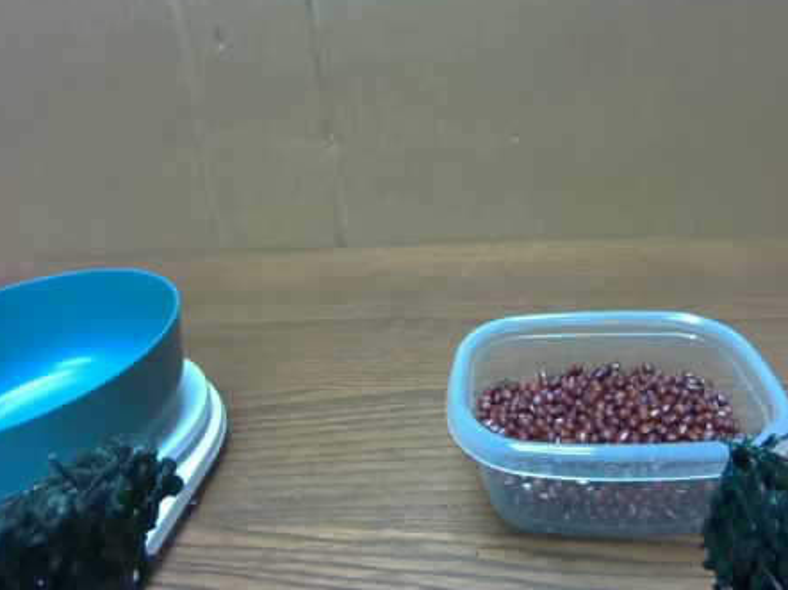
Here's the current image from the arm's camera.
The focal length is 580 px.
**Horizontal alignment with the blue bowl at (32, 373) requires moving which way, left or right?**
Confirmed: left.

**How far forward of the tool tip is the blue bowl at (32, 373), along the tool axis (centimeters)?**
That'd be 23.7 centimetres.

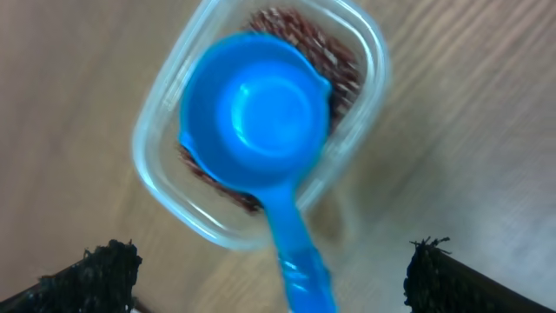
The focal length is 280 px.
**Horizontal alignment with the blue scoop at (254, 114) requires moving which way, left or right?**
Confirmed: left.

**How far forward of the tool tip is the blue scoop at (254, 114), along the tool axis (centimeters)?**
That'd be 11.3 centimetres.

